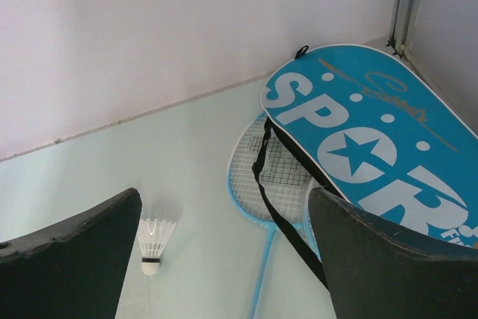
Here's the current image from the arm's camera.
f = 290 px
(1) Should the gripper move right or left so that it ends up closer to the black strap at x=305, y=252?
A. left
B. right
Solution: B
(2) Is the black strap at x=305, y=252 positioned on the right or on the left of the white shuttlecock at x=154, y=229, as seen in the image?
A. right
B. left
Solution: A
